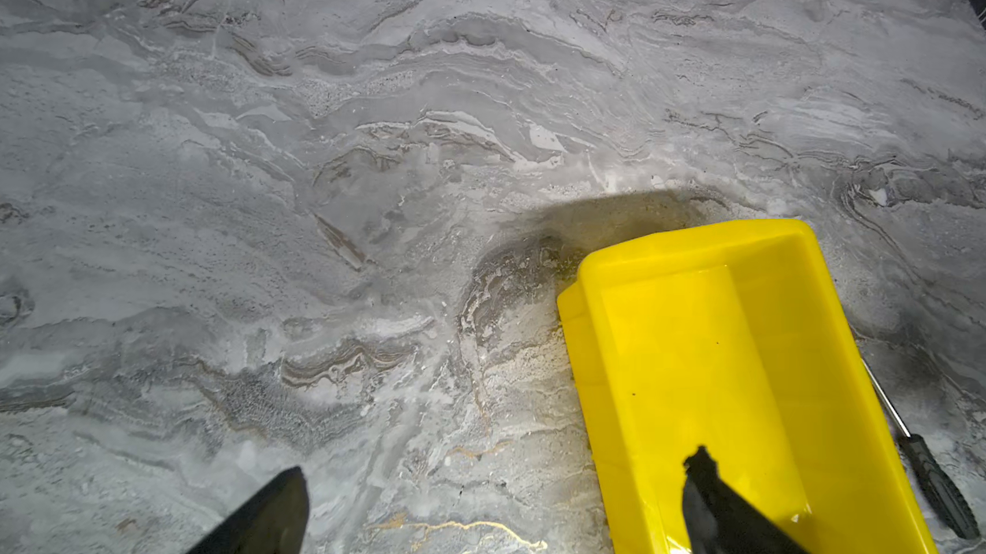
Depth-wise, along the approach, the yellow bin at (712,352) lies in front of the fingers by one hundred ninety-one millimetres.
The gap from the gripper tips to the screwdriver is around four hundred nineteen millimetres.
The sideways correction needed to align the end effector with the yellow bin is one hundred seventy millimetres to the right.
